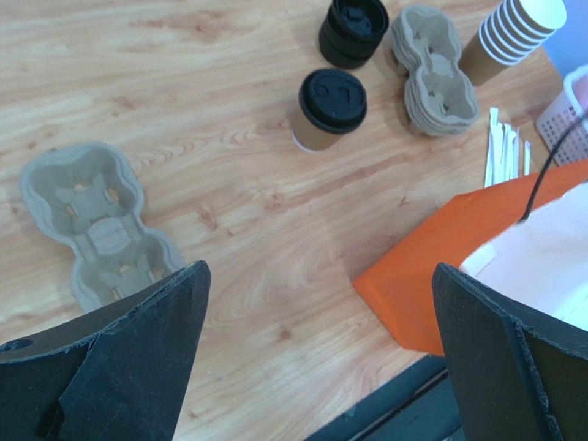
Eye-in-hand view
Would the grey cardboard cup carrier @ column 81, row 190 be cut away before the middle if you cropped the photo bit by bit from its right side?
No

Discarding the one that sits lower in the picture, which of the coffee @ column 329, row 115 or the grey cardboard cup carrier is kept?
The coffee

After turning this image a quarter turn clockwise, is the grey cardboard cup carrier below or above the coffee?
Above

